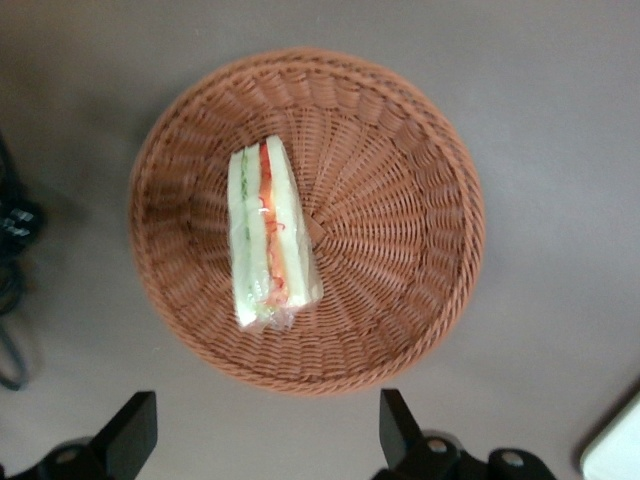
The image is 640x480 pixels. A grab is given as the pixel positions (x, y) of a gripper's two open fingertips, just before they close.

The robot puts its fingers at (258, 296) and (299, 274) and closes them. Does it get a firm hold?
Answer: No

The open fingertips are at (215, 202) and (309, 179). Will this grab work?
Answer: Yes

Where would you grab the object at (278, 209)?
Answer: [[217, 237], [317, 216]]

